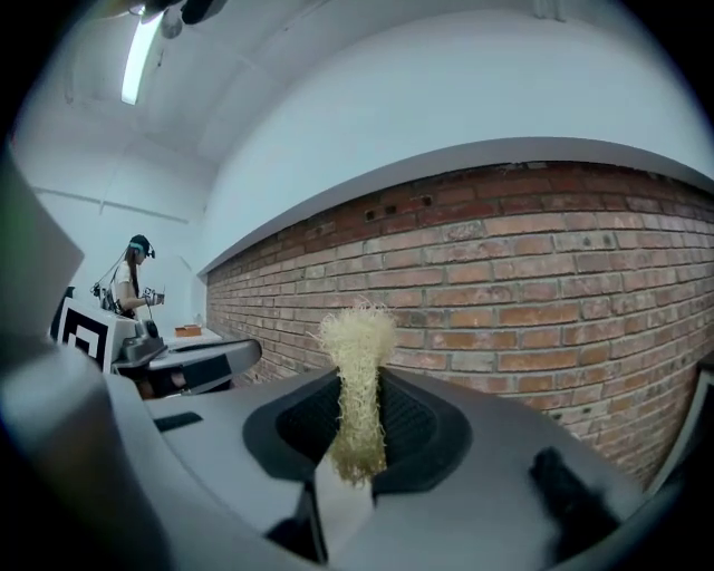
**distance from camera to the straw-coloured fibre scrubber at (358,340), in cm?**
9.8cm

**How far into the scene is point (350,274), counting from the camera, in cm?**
59.6cm

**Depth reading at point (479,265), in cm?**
39.1cm

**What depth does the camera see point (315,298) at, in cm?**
67.7cm

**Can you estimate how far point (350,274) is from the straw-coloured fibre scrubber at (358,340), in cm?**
50.4cm

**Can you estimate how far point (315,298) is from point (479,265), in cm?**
58.4cm

